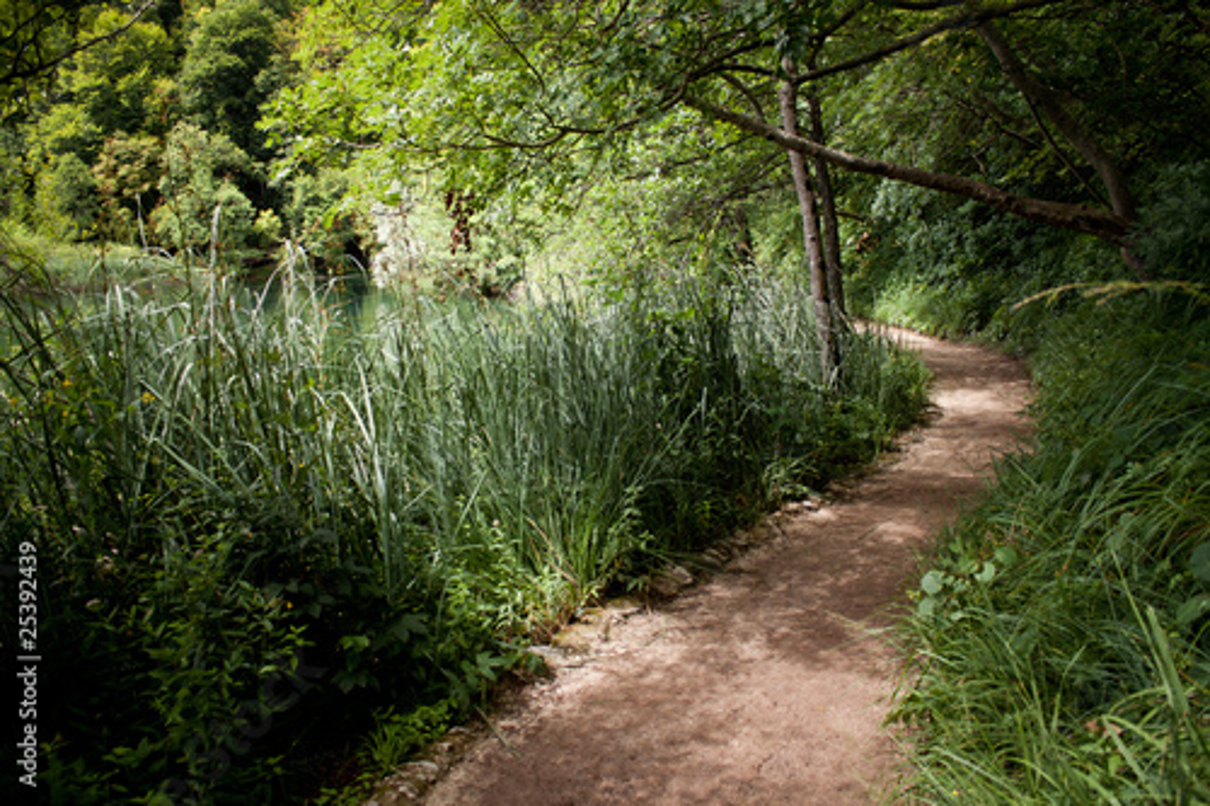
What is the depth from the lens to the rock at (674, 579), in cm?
327.7
